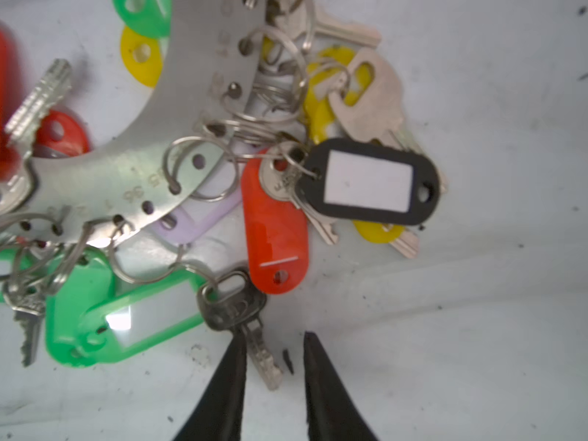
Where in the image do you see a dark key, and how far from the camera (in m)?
(233, 303), 0.094 m

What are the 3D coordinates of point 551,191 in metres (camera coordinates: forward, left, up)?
(0.095, -0.090, 0.010)

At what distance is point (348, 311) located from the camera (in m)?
0.10

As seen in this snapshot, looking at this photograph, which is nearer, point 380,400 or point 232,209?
point 232,209

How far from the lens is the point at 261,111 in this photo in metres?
0.08

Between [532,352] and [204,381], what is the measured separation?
0.442ft

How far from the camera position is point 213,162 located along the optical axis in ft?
0.27

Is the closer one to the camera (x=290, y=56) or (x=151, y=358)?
(x=290, y=56)

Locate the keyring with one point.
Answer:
(143, 153)

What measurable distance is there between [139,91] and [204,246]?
0.05 meters

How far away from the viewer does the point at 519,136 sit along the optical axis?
90 mm

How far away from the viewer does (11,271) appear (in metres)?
0.08

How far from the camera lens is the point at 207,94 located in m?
0.07

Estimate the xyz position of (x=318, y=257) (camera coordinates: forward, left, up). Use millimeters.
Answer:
(95, -8, -13)

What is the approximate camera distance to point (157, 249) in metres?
0.09

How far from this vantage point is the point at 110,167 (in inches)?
3.03

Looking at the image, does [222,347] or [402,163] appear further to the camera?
[222,347]

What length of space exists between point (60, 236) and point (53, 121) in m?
0.04

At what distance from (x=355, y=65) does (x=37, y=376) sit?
0.17m
